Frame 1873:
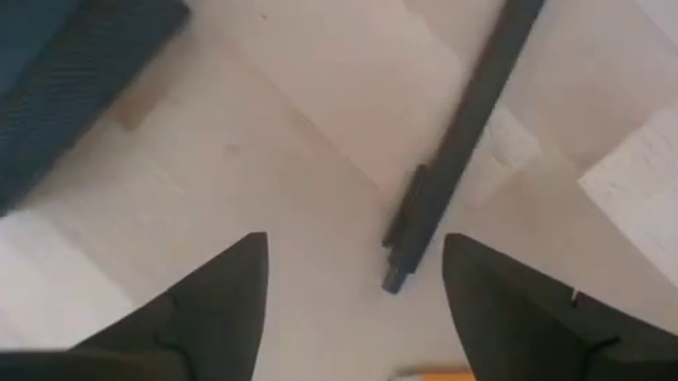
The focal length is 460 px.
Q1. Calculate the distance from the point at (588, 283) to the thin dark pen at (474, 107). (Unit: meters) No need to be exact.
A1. Around 0.07 metres.

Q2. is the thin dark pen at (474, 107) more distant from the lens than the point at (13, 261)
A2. No.

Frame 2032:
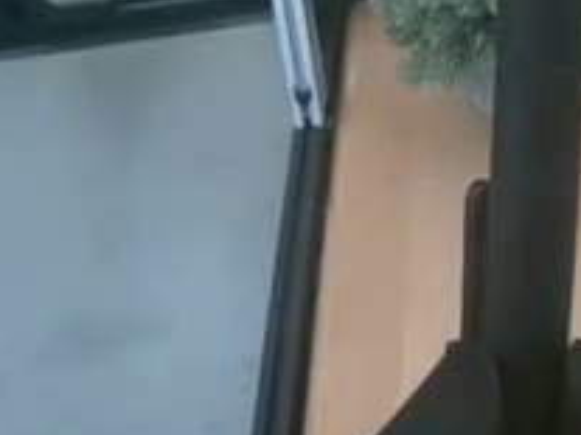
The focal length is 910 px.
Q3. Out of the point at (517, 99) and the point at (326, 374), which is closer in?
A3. Closer: the point at (517, 99)

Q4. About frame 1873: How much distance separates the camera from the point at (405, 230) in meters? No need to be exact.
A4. It's 0.15 metres away.

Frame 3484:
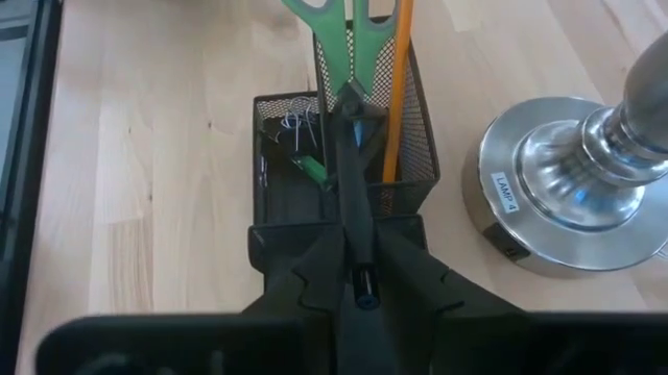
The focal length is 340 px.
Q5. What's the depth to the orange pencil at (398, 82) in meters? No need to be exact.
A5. Roughly 0.17 metres.

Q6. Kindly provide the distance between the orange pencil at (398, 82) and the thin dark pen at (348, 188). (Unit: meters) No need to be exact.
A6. They're about 0.08 metres apart.

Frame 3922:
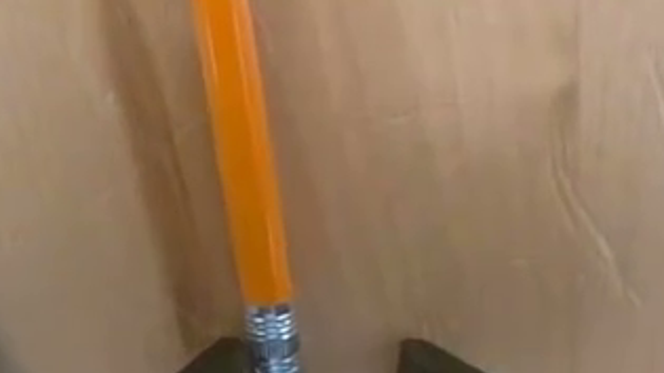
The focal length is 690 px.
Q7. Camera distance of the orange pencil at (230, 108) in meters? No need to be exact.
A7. Looks like 0.08 metres.

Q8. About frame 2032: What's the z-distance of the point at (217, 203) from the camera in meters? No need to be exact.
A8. Looks like 1.68 metres.

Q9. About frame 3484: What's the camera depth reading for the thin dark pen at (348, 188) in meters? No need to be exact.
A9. The camera is 0.12 metres from the thin dark pen at (348, 188).

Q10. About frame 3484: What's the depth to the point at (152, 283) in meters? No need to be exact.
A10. Looks like 0.24 metres.

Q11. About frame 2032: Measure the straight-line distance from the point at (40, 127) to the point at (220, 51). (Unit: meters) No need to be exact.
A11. Looks like 0.39 metres.

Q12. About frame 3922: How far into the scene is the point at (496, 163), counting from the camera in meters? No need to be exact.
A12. Estimated at 0.09 metres.

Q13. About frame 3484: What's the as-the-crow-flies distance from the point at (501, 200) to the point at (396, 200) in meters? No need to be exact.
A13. Roughly 0.09 metres in a straight line.

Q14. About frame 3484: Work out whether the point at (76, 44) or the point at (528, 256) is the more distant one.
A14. The point at (76, 44) is the more distant one.

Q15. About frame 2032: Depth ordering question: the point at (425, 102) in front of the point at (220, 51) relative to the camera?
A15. Yes.

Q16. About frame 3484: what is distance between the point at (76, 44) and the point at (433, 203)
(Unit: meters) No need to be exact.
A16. Close to 0.37 metres.

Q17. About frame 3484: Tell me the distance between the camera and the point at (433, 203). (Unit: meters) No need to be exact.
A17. That's 0.26 metres.

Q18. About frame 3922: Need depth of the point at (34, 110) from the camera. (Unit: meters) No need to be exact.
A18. 0.08 metres from the camera.

